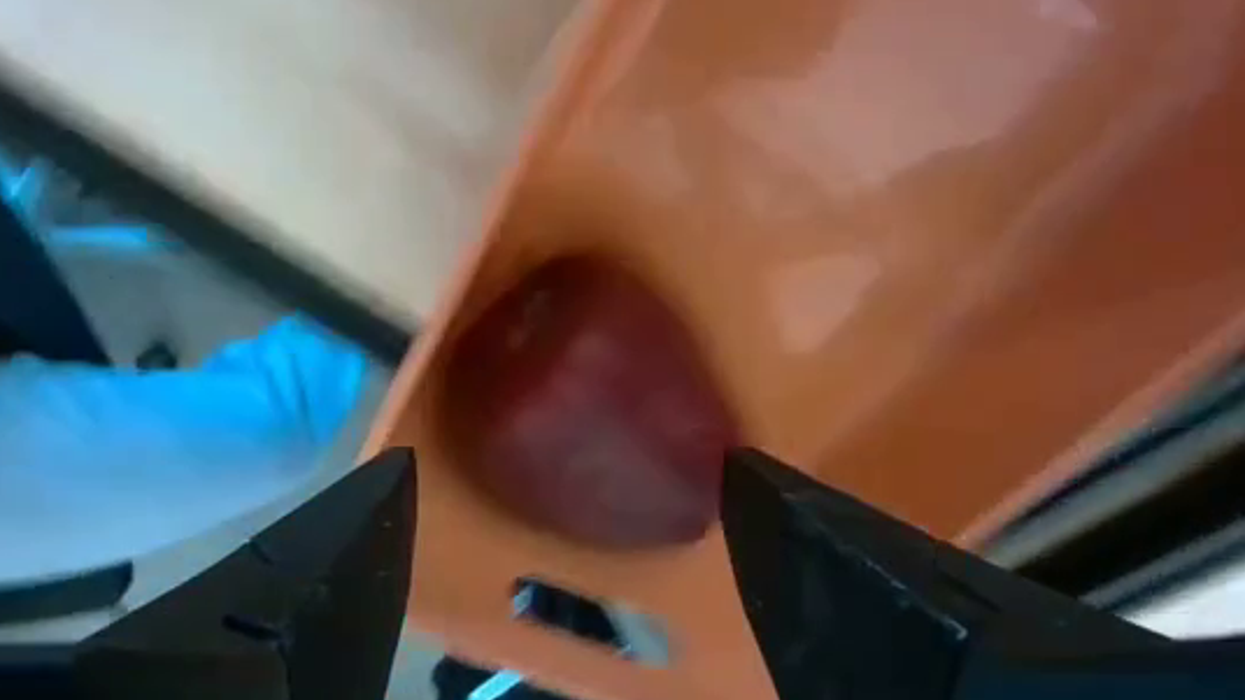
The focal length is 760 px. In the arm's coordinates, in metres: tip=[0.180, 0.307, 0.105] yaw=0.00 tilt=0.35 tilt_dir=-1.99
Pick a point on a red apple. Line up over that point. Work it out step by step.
Red apple: pixel (592, 405)
Where the gripper would land: (617, 183)
Offset right in the picture ≈ 0.000 m
Offset up in the picture ≈ -0.029 m
Picture right, in the arm's axes = (cos(yaw), sin(yaw)) = (cos(0.00), sin(0.00)) = (1.000, 0.000)
Picture up, in the arm's axes = (-sin(yaw), cos(yaw)) = (0.000, 1.000)
Move = offset right × picture right + offset up × picture up = 0.000 × (1.000, 0.000) + (-0.029) × (0.000, 1.000) = (0.000, -0.029) m
New position = tip + move = (0.180, 0.307) + (0.000, -0.029) = (0.180, 0.278) m
Length of the move = √(0.000² + (-0.029)²) = 0.029 m
Lined up to begin with (within 0.02 m)? 0.029 ≥ 0.02, so no
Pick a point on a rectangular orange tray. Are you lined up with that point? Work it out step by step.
Rectangular orange tray: pixel (869, 201)
Where the gripper would land: (617, 183)
Offset right in the picture ≈ 0.062 m
Offset up in the picture ≈ -0.002 m
Picture right, in the arm's axes = (cos(yaw), sin(yaw)) = (cos(0.00), sin(0.00)) = (1.000, 0.000)
Picture up, in the arm's axes = (-sin(yaw), cos(yaw)) = (0.000, 1.000)
Move = offset right × picture right + offset up × picture up = 0.062 × (1.000, 0.000) + (-0.002) × (0.000, 1.000) = (0.062, -0.002) m
New position = tip + move = (0.180, 0.307) + (0.062, -0.002) = (0.242, 0.305) m
Length of the move = √(0.062² + (-0.002)²) = 0.062 m
Lined up (within 0.02 m)? 0.062 ≥ 0.02, so no
